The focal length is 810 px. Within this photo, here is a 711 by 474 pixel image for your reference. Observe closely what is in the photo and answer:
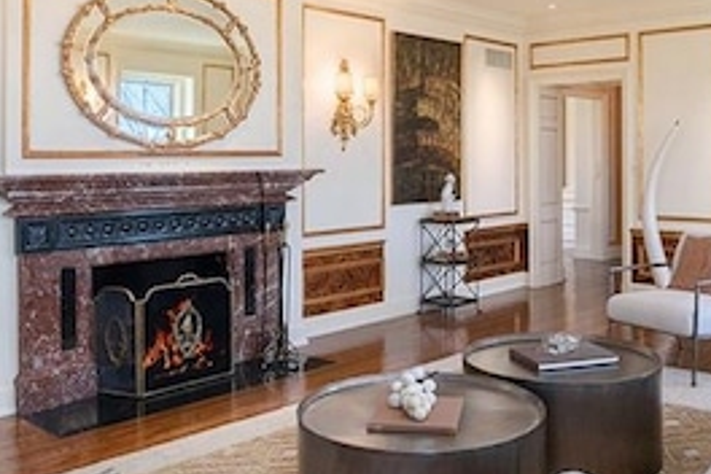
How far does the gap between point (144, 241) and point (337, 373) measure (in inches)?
55.9

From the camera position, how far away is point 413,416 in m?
2.77

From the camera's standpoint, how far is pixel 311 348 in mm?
5802

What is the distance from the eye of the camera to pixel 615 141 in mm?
9732

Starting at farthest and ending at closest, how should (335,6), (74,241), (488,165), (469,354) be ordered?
1. (488,165)
2. (335,6)
3. (74,241)
4. (469,354)

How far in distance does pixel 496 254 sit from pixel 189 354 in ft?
11.5

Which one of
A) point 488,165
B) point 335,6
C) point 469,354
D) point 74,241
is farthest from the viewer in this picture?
point 488,165

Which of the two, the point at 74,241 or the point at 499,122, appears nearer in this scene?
the point at 74,241

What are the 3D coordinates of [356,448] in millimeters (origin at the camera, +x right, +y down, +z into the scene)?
(16, 635, 2571)

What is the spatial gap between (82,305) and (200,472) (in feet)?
4.98

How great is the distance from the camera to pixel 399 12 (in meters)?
6.58

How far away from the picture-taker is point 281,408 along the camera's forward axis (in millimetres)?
4467

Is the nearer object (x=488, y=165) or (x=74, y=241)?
(x=74, y=241)

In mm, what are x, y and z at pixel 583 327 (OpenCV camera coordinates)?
(1773, 680, 6213)

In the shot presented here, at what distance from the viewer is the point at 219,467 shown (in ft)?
11.9

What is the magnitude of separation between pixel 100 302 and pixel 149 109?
3.81 ft

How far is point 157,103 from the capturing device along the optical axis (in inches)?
195

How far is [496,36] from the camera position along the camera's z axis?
750cm

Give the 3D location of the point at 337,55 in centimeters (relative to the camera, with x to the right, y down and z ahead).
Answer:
(-12, -141, 615)

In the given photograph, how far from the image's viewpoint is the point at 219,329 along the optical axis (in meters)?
5.24

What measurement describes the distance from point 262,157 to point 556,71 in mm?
3534

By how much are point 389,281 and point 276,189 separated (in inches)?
65.8
